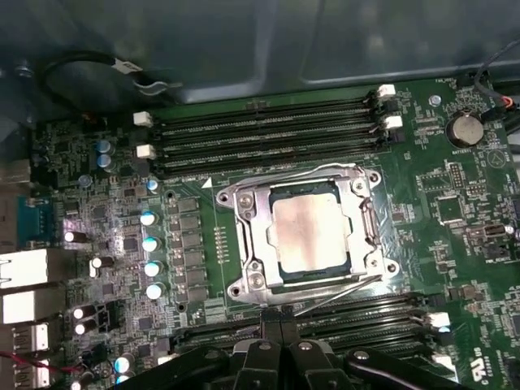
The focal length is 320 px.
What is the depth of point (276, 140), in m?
0.200
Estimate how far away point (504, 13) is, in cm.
16.2
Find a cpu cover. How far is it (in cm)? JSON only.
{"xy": [253, 237], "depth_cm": 18.8}
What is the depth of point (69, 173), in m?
0.195
